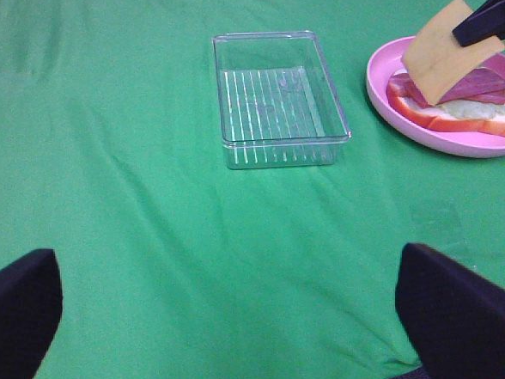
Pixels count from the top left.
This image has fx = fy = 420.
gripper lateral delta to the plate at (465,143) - 25.6 cm to the right
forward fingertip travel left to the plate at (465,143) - 32.5 cm
